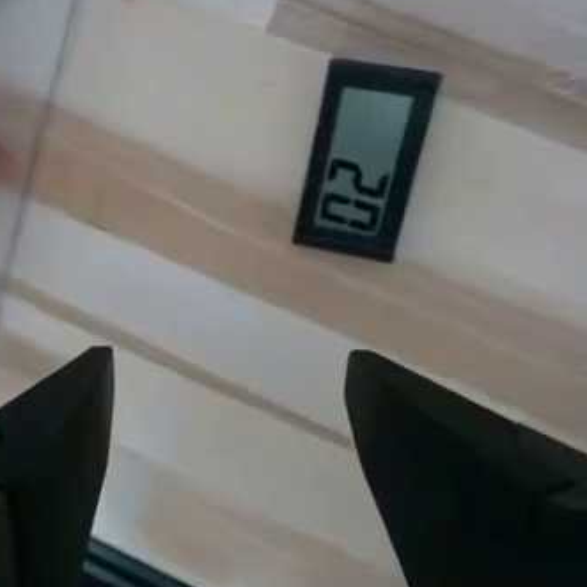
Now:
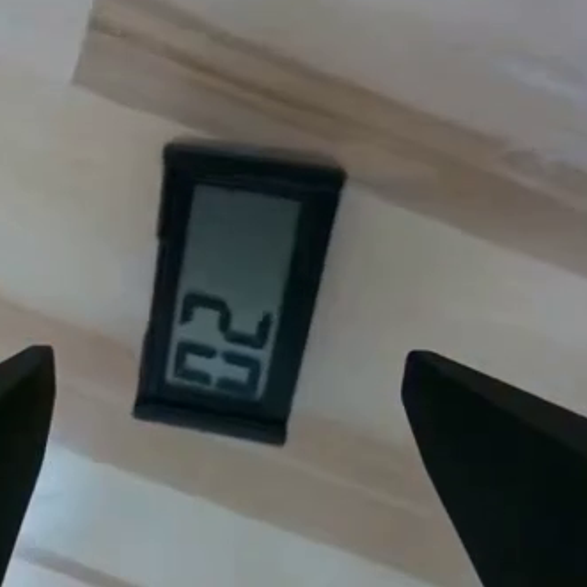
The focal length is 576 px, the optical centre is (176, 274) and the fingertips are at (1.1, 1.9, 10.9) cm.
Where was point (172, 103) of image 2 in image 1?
[333, 44]
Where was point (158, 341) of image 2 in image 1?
[312, 192]
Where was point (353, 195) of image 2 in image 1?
[445, 98]
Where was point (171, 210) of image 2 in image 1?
[328, 103]
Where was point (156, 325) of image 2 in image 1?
[312, 182]
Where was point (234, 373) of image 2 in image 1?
[361, 216]
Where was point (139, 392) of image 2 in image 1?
[296, 228]
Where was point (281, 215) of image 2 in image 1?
[398, 106]
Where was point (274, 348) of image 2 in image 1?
[389, 197]
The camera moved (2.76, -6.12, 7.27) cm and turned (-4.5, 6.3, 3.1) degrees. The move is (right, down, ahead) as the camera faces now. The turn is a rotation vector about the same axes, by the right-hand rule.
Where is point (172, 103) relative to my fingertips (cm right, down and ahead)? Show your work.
Same point in image 1: (333, 44)
Lens distortion: small
Corrected for the turn = (333, 44) rotated by (4.5, -6.3, -3.1) degrees = (257, -11)
Disparity in y = -11 - 103 = -114 px
Pixels from centre = -11 - 274 = -285 px
Depth = (focal length × move down - pixels from centre × move ahead) / disparity = (576 × (-6.12) - (-285) × 7.27) / (-114) = (-3525.12 - (-2071.95)) / (-114) = -1453.17 / (-114) = 12.7 cm
Right of the camera = (x - centre x) × depth / focal length = (172 - 176) × 12.7 / 576 = -0.1 cm
Down from the camera = (y - centre y) × depth / focal length = (103 - 274) × 12.7 / 576 = -3.8 cm
From the fingertips = (right, down, depth) - fingertips = (-0.1, -3.8, 12.7) - (1.1, 1.9, 10.9) = (-1.2, -5.7, 1.8) cm
Is that point where the fingertips would close? no
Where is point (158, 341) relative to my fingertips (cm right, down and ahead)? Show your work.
Same point in image 1: (312, 192)
Lens distortion: small
Corrected for the turn = (312, 192) rotated by (4.5, -6.3, -3.1) degrees = (242, 142)
Disparity in y = 142 - 341 = -199 px
Pixels from centre = 142 - 274 = -132 px
Depth = (focal length × move down - pixels from centre × move ahead) / disparity = (576 × (-6.12) - (-132) × 7.27) / (-199) = (-3525.12 - (-959.64)) / (-199) = -2565.48 / (-199) = 12.9 cm
Right of the camera = (x - centre x) × depth / focal length = (158 - 176) × 12.9 / 576 = -0.4 cm
Down from the camera = (y - centre y) × depth / focal length = (341 - 274) × 12.9 / 576 = 1.5 cm
From the fingertips = (right, down, depth) - fingertips = (-0.4, 1.5, 12.9) - (1.1, 1.9, 10.9) = (-1.5, -0.4, 2.0) cm
Is that point where the fingertips would close? no
